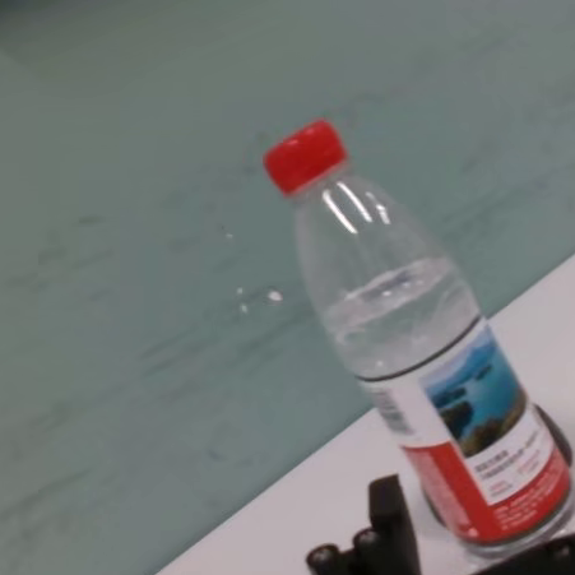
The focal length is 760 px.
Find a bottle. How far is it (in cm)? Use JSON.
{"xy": [435, 384], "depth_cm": 30.8}
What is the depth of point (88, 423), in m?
0.541
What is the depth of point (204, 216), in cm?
57.1
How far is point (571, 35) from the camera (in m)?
0.714
